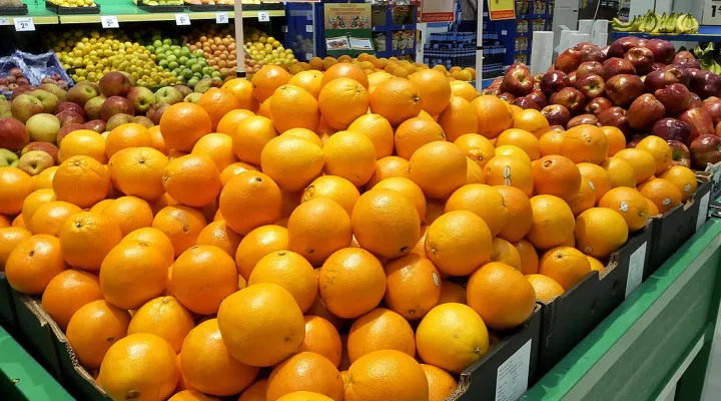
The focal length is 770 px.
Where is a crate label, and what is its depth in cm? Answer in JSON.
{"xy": [636, 269], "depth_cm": 120.3}
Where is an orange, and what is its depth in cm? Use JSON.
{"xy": [261, 325], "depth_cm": 82.5}
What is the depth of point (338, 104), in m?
1.131
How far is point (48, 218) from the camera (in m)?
1.072
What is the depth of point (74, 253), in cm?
99.8
